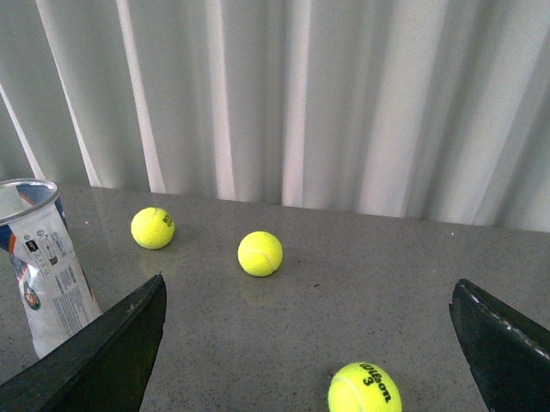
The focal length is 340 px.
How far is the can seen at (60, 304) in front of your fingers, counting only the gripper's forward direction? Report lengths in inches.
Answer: About 6.4 in
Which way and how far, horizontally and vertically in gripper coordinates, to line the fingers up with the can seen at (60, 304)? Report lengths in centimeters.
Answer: Left 21.7 cm; down 17.4 cm
